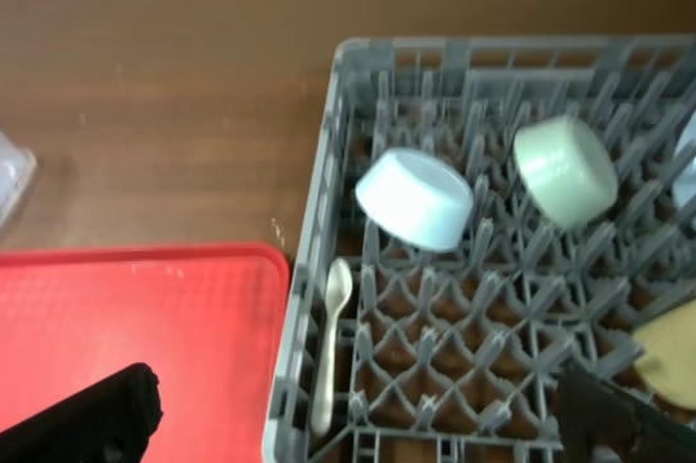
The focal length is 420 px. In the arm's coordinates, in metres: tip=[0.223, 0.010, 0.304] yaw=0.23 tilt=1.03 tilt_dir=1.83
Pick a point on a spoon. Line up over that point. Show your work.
Spoon: at (330, 339)
Where the gripper would land: below the picture
Gap right in the picture ≈ -0.038 m
Gap up in the picture ≈ 0.112 m
Picture right, in the arm's axes = (cos(yaw), sin(yaw)) = (cos(0.23), sin(0.23)) = (0.974, 0.228)
Picture up, in the arm's axes = (-sin(yaw), cos(yaw)) = (-0.228, 0.974)
Move = gap right · picture right + gap up · picture up = -0.038 · (0.974, 0.228) + 0.112 · (-0.228, 0.974) = (-0.063, 0.100) m
Goal = tip + move = (0.223, 0.010) + (-0.063, 0.100) = (0.160, 0.110) m
Distance to move = √((-0.063)² + 0.100²) = 0.118 m
Lined up before moving (within 0.02 m)? 0.118 ≥ 0.02, so no
